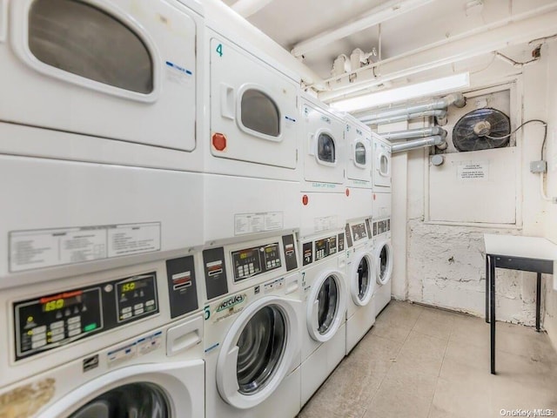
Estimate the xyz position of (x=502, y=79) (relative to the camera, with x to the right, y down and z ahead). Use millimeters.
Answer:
(2542, -1466, 2936)

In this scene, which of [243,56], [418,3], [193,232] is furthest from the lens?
[418,3]

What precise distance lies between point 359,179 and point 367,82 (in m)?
1.04

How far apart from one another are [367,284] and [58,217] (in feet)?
8.64

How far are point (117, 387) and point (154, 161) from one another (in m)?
0.70

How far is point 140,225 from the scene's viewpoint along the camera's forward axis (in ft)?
2.69

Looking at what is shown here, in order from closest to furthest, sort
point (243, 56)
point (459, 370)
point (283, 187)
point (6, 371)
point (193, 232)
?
point (6, 371) → point (193, 232) → point (243, 56) → point (283, 187) → point (459, 370)

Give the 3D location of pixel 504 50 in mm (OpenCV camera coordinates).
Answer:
(2367, -1656, 2713)

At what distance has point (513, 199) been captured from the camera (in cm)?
296

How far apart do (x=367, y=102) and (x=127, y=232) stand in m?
2.51

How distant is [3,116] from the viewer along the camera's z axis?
58cm

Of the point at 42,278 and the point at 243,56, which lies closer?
the point at 42,278

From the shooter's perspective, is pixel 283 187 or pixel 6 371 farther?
pixel 283 187

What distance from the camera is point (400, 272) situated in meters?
3.62

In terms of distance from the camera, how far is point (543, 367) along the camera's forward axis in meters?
2.17

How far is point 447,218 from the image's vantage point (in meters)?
3.35

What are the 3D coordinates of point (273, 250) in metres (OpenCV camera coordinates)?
(-0.03, 0.23, 1.43)

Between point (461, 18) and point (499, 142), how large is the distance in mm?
1448

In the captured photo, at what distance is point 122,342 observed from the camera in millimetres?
774

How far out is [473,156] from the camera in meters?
3.16

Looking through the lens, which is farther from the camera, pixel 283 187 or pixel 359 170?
pixel 359 170

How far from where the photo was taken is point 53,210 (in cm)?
65

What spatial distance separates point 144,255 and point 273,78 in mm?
1079
